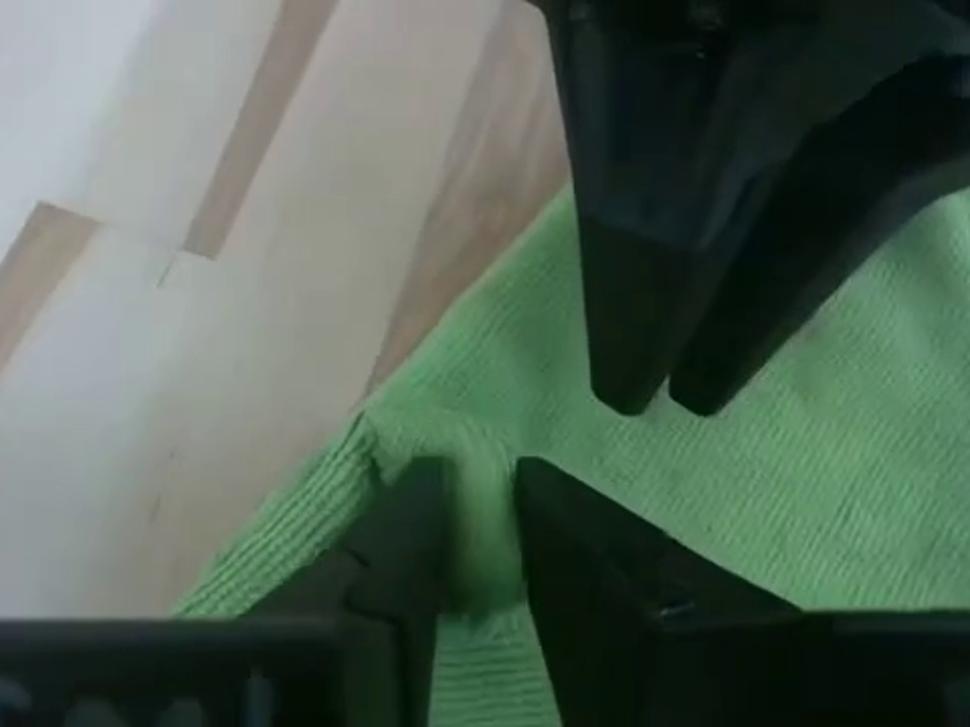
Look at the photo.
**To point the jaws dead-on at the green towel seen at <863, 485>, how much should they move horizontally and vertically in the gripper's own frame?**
right by 99 millimetres, down by 27 millimetres

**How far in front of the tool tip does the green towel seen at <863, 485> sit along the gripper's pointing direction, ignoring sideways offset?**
43 millimetres

